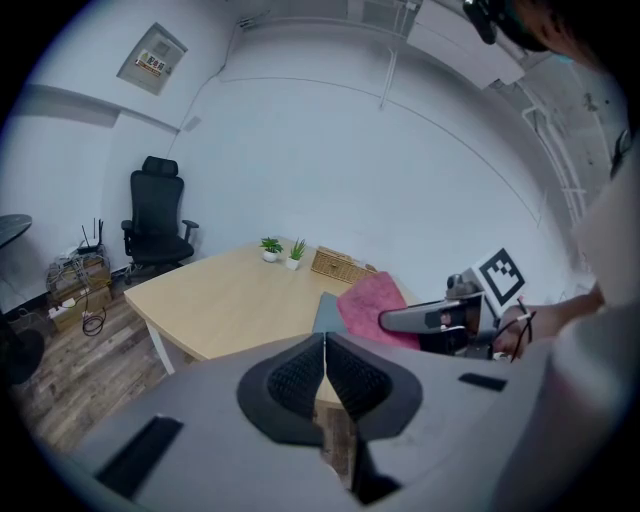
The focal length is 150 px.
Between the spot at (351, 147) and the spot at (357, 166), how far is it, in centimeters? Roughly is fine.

About 16 cm.

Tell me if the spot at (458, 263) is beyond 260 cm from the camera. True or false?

False.

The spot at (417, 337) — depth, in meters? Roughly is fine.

It's roughly 0.17 m from the lens.

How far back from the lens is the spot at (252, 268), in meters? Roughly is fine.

That's 0.51 m.

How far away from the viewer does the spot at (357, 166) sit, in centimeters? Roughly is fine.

Maybe 104 cm.

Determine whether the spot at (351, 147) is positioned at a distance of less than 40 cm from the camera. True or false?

False.

